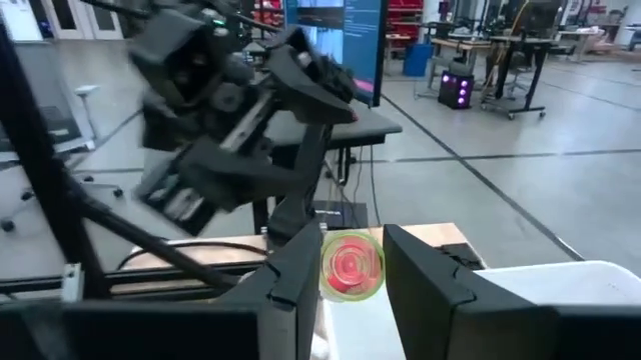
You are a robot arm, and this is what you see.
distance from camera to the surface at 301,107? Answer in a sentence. The photo places the surface at 301,107 at a depth of 0.3 meters.
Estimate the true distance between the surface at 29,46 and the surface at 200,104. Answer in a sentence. The actual distance between the surface at 29,46 and the surface at 200,104 is close to 2.3 meters.
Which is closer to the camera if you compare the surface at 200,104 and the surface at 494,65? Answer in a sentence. From the camera's viewpoint, the closer of the surface at 200,104 and the surface at 494,65 is the surface at 200,104.
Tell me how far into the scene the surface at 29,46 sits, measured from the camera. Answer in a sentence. From the look of it, the surface at 29,46 is 1.8 meters from the camera.
